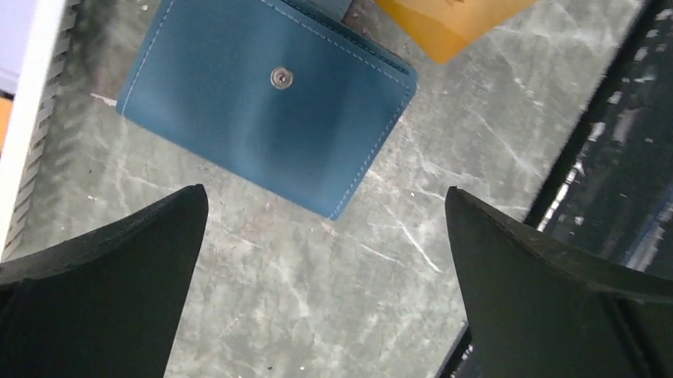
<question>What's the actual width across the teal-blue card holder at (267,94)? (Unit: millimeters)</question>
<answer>104 millimetres.</answer>
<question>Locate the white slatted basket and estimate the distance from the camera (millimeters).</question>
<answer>(45,55), 135 millimetres</answer>
